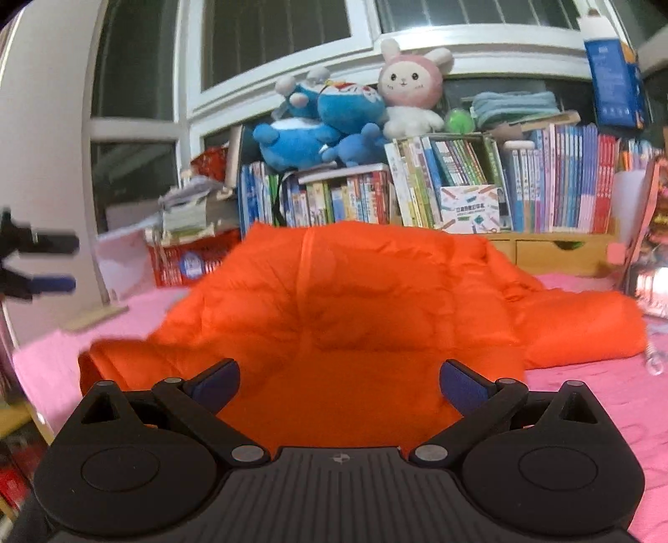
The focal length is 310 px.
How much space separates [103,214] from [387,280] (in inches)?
33.14

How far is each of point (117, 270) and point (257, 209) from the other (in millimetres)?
458

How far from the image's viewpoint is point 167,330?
36.3 centimetres

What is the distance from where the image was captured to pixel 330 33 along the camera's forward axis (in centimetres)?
68.7

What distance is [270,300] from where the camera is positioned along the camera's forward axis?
13.11 inches

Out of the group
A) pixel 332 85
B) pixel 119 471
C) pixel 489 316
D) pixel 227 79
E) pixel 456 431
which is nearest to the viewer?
pixel 119 471

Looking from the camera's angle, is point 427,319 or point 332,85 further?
point 332,85

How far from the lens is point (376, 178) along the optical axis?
23.39 inches

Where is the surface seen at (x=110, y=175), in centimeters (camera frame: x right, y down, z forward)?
(-67.9, -33.2, 69.6)

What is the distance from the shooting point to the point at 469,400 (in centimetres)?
10.3

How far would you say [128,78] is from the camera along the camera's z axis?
0.689 metres

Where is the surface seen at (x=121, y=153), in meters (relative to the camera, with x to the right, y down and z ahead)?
(-0.674, -0.414, 0.724)

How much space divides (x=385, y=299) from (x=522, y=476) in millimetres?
249

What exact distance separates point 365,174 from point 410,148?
116mm

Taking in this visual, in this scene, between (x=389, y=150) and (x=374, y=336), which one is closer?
(x=374, y=336)

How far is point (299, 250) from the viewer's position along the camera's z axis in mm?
331

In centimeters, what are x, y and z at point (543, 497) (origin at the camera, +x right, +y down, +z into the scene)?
(3.6, 3.7, 3.7)

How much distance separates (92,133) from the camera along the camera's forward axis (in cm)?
59.3

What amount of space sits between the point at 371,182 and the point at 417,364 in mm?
475

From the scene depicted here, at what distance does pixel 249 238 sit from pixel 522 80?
2.499 feet

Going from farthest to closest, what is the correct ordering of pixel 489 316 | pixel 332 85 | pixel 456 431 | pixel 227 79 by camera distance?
pixel 227 79 → pixel 332 85 → pixel 489 316 → pixel 456 431

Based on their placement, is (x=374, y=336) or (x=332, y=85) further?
(x=332, y=85)

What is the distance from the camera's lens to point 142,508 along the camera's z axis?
3.4 centimetres
